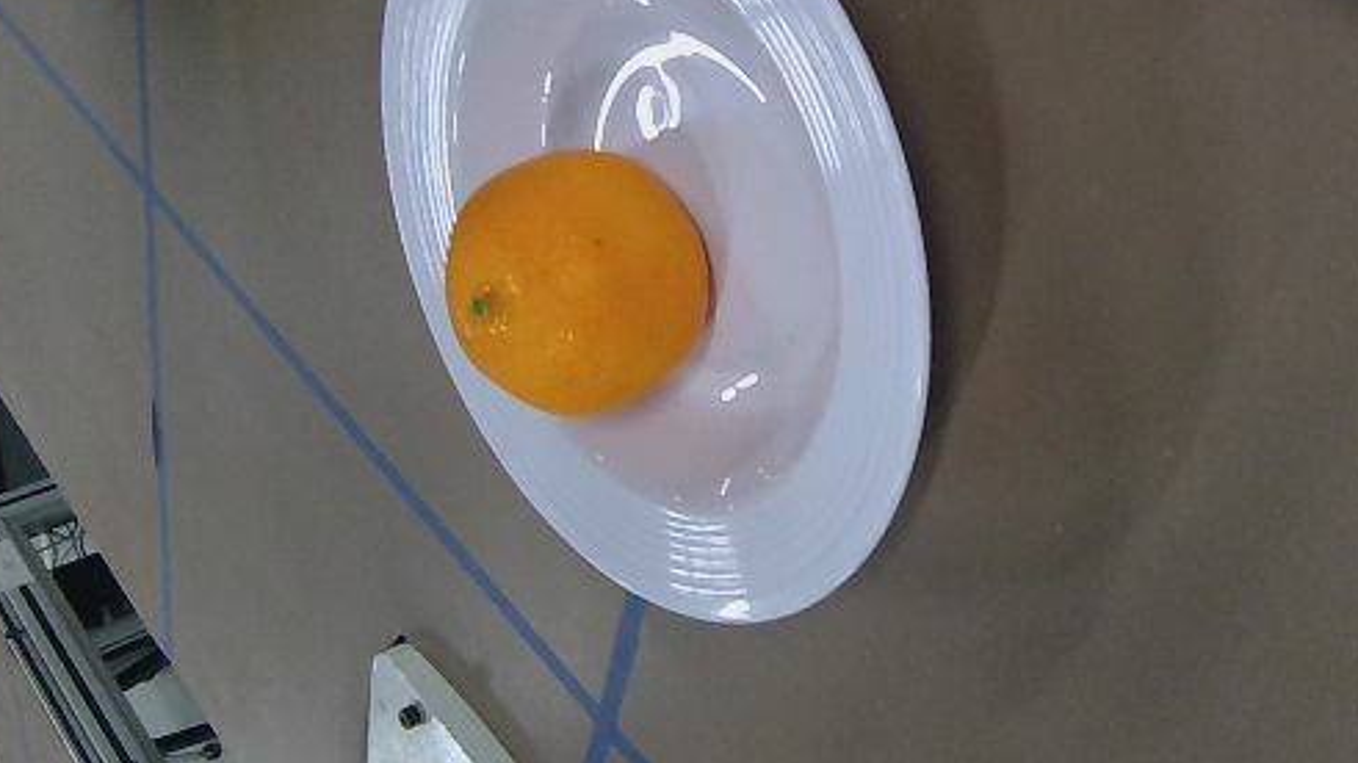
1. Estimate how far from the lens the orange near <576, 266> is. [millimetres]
325
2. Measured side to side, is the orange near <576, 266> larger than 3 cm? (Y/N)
Y
